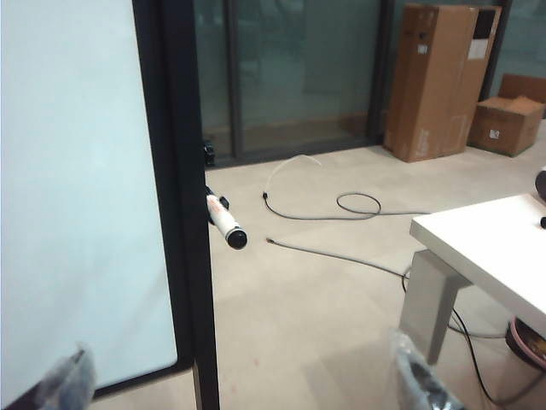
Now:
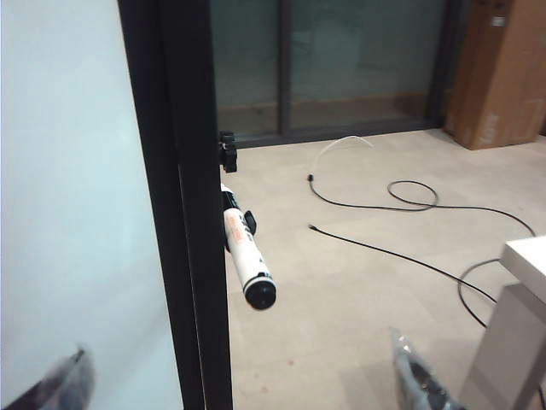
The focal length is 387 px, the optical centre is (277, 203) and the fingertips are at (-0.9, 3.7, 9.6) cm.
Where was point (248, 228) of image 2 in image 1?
[223, 206]
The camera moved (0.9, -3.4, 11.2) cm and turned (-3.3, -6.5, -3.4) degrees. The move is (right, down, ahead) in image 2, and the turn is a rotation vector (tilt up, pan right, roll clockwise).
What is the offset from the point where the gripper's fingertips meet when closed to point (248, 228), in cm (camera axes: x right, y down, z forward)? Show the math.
Same point in image 1: (223, 206)
Lens distortion: small
Corrected for the turn = (223, 206) rotated by (3.3, 6.5, 3.4) degrees = (268, 182)
Disparity in y = 182 - 228 = -46 px
Pixels from centre = 182 - 203 = -21 px
Depth = (focal length · move down - pixels from centre · move ahead) / disparity = (387 · (-3.4) - (-21) · 11.2) / (-46) = (-1315.8 - (-235.2)) / (-46) = -1080.6 / (-46) = 23.5 cm
Right of the camera = (x - centre x) · depth / focal length = (248 - 277) · 23.5 / 387 = -1.8 cm
Down from the camera = (y - centre y) · depth / focal length = (228 - 203) · 23.5 / 387 = 1.5 cm
From the fingertips = (right, down, depth) - fingertips = (-1.8, 1.5, 23.5) - (-0.9, 3.7, 9.6) = (-0.9, -2.2, 13.9) cm
Between the fingers? no
